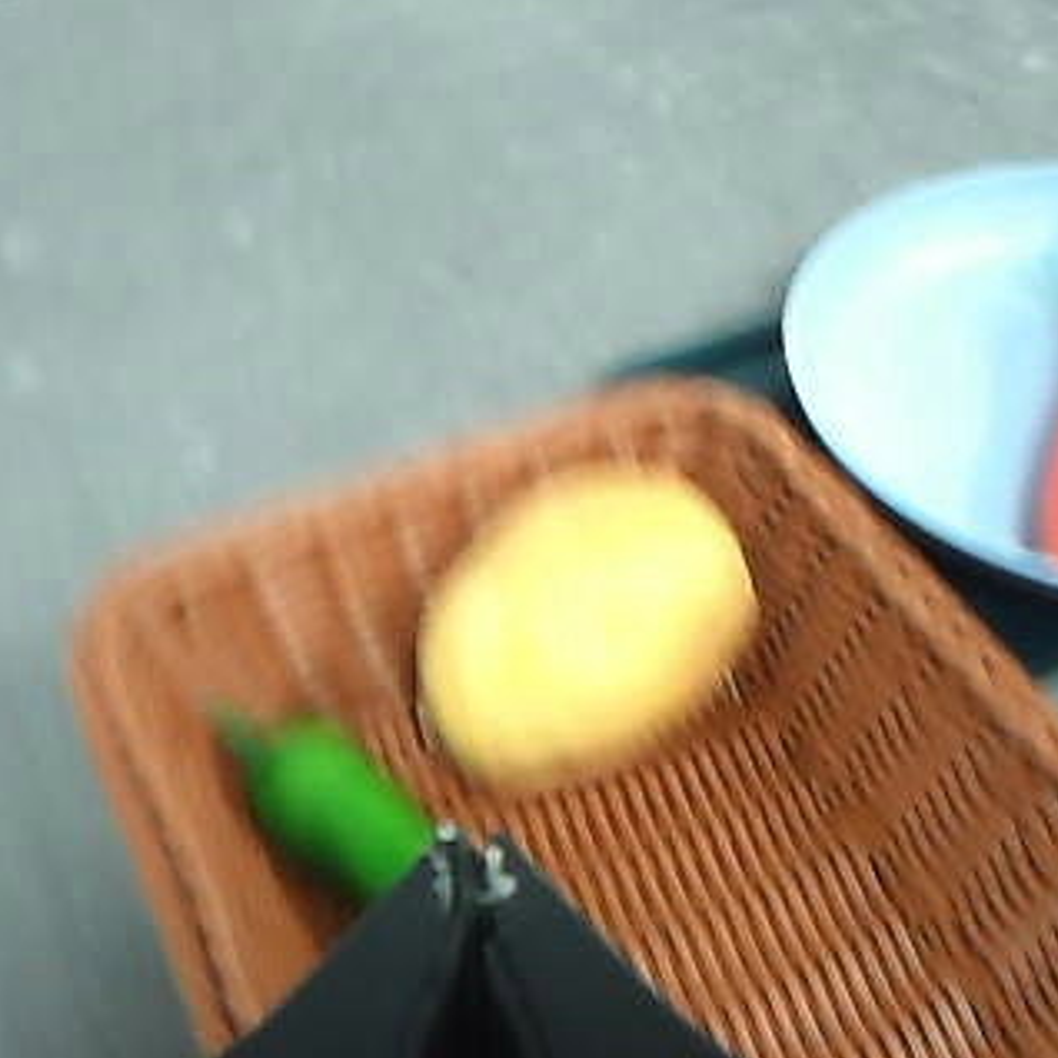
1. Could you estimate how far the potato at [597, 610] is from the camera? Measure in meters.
0.352 m
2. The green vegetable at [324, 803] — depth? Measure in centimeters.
35.3 cm
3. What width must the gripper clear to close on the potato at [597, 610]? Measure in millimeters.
89 mm
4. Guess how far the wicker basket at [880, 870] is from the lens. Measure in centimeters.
36.8 cm
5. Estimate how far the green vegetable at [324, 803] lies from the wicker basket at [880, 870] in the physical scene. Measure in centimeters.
13.6 cm
